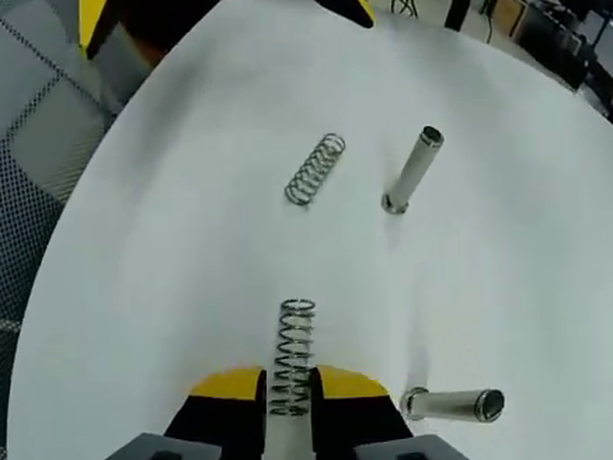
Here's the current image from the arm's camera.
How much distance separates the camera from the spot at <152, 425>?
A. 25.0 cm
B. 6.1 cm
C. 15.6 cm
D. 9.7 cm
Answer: D. 9.7 cm
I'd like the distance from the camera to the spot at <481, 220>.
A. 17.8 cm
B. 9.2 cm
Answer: A. 17.8 cm
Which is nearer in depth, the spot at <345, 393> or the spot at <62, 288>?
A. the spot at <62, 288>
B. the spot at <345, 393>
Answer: B. the spot at <345, 393>
